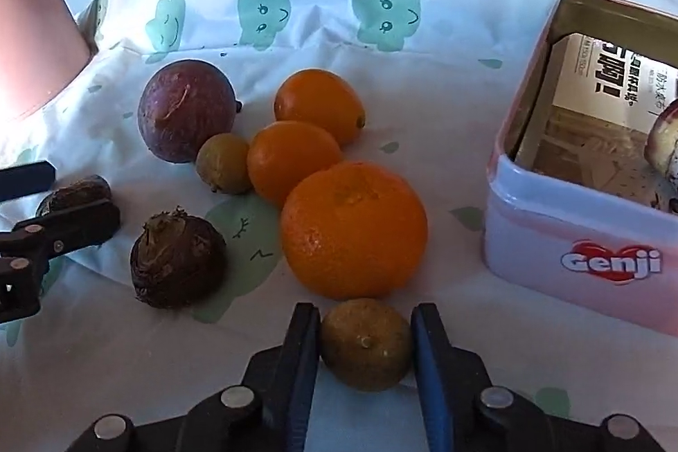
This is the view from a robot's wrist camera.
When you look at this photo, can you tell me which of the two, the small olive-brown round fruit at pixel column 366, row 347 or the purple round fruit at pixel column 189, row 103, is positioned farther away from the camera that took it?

purple round fruit

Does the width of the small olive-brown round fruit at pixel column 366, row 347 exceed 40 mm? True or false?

False.

